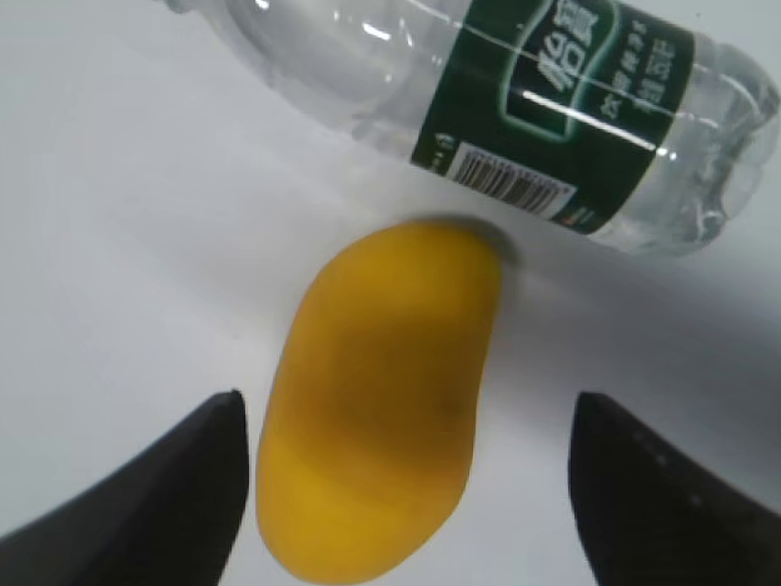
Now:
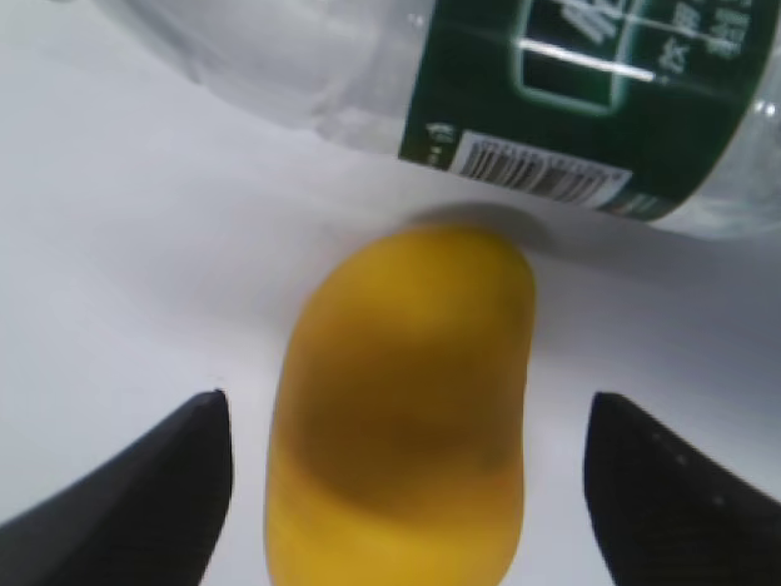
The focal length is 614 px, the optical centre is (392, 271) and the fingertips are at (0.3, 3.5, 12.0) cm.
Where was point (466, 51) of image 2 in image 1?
[468, 86]
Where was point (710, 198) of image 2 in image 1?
[631, 217]
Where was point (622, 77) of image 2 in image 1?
[574, 118]
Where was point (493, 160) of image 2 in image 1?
[479, 168]
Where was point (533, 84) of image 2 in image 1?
[513, 113]
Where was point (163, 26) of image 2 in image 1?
[254, 38]
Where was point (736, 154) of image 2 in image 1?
[648, 184]
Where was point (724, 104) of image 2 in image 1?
[641, 146]
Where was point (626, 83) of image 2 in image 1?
[576, 121]
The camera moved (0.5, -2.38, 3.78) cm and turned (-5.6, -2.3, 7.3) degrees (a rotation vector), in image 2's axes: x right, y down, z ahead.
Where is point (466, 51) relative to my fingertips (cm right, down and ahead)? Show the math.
Match in image 1: (468, 86)
Lens distortion: small
Corrected for the turn = (468, 86) rotated by (5.6, 2.3, -7.3) degrees = (467, 7)
Parallax in y = 7 - 51 = -44 px
Pixels from centre = 7 - 271 = -264 px
Depth = (focal length × move down - pixels from centre × move ahead) / parallax = (614 × (-2.38) - (-264) × 3.78) / (-44) = (-1461.32 - (-997.92)) / (-44) = -463.4 / (-44) = 10.5 cm
Right of the camera = (x - centre x) × depth / focal length = (466 - 392) × 10.5 / 614 = 1.3 cm
Down from the camera = (y - centre y) × depth / focal length = (51 - 271) × 10.5 / 614 = -3.8 cm
From the fingertips = (right, down, depth) - fingertips = (1.3, -3.8, 10.5) - (0.3, 3.5, 12.0) = (1.0, -7.3, -1.5) cm
Would closing now pinch that exact spot? no
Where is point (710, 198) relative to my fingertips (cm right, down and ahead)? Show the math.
Match in image 1: (631, 217)
Lens distortion: small
Corrected for the turn = (631, 217) rotated by (5.6, 2.3, -7.3) degrees = (651, 122)
Parallax in y = 122 - 198 = -76 px
Pixels from centre = 122 - 271 = -149 px
Depth = (focal length × move down - pixels from centre × move ahead) / parallax = (614 × (-2.38) - (-149) × 3.78) / (-76) = (-1461.32 - (-563.22)) / (-76) = -898.1 / (-76) = 11.8 cm
Right of the camera = (x - centre x) × depth / focal length = (710 - 392) × 11.8 / 614 = 6.1 cm
Down from the camera = (y - centre y) × depth / focal length = (198 - 271) × 11.8 / 614 = -1.4 cm
From the fingertips = (right, down, depth) - fingertips = (6.1, -1.4, 11.8) - (0.3, 3.5, 12.0) = (5.8, -4.9, -0.2) cm
Would closing now pinch that exact spot? no
